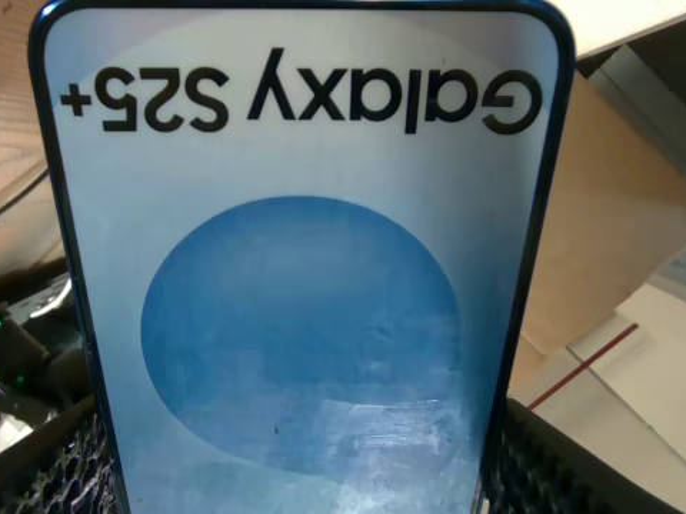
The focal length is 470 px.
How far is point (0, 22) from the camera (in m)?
0.247
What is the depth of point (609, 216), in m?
0.861
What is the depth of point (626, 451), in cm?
239.0
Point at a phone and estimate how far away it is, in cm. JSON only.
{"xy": [300, 144], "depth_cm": 6.7}
